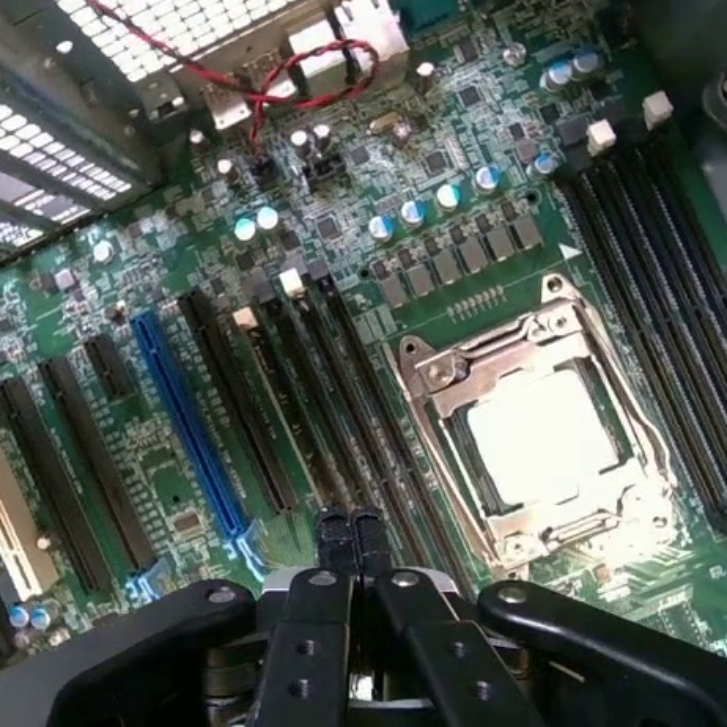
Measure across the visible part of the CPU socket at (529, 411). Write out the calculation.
Actual span: about 9.1 cm
Endpoints: (494, 328), (592, 555)
Span in pixels = sqrt((592 - 494)^2 + (555 - 328)^2) = 247 px
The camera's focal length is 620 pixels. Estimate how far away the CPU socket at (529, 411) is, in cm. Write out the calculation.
Distance from the camera = focal length * actual span / span in pixels = 620 * 9.1 / 247 = 22.8 cm
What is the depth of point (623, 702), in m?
0.086
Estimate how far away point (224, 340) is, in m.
0.237
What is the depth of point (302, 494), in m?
0.238
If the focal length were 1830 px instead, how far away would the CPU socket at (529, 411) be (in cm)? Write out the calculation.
Distance from the camera = focal length * actual span / span in pixels = 1830 * 9.1 / 247 = 67.4 cm
